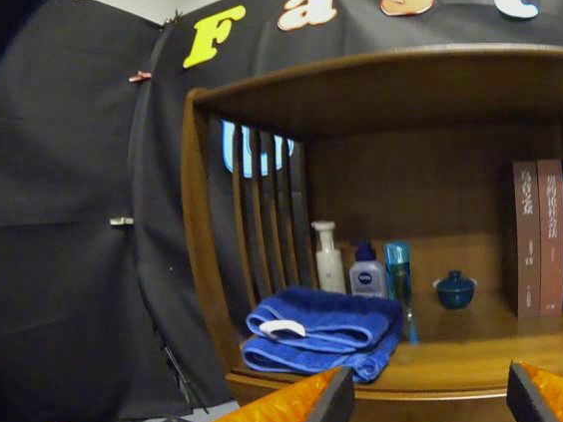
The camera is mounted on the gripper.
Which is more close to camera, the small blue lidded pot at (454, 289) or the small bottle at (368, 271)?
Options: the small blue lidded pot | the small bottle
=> the small blue lidded pot
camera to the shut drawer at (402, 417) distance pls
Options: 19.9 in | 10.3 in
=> 10.3 in
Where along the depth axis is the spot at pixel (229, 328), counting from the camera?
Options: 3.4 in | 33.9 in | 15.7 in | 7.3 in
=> 15.7 in
